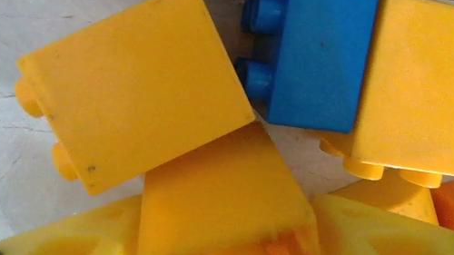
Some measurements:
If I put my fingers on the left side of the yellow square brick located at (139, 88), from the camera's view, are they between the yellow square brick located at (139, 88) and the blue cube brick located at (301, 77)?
No.
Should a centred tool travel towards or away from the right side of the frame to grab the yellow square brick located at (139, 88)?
Away from.
